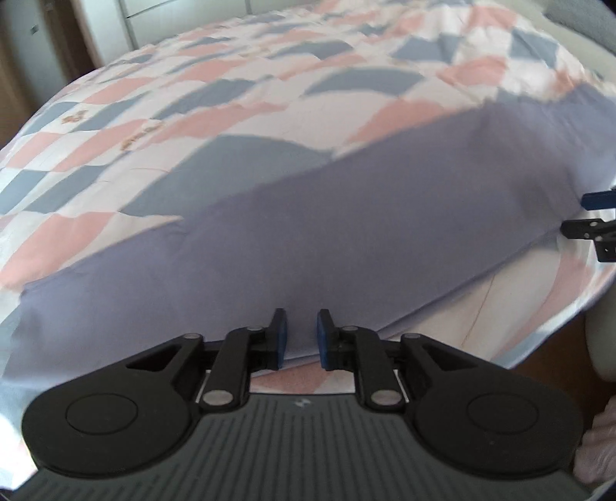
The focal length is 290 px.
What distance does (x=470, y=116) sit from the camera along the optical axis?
264 millimetres

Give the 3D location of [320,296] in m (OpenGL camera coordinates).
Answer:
(0.010, -0.029, -0.169)

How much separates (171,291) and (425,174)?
0.21 m

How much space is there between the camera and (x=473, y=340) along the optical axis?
0.15 m

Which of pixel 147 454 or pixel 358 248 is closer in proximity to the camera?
pixel 147 454

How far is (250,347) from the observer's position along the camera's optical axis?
0.09 metres

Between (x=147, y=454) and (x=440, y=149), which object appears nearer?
(x=147, y=454)

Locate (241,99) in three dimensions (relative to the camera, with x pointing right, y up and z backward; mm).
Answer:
(-94, 228, -398)

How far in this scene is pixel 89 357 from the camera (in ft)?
0.49

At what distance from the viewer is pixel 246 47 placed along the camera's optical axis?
1.975 ft

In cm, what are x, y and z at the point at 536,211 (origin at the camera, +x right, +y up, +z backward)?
(21.1, 3.2, -19.5)

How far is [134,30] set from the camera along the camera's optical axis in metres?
1.31

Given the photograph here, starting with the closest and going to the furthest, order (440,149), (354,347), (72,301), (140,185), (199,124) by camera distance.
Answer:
(354,347), (72,301), (440,149), (140,185), (199,124)

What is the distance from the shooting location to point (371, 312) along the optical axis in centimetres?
16.1

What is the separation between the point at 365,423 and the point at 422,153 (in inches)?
9.35

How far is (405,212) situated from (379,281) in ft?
0.20

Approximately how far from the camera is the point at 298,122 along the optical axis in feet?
1.04

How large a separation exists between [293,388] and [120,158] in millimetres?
359

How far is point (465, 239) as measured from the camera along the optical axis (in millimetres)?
185

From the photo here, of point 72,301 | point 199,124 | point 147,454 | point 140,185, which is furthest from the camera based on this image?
point 199,124

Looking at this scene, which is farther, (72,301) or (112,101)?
(112,101)

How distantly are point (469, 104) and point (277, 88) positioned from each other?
29.7 cm

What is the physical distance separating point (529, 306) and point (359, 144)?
0.22m
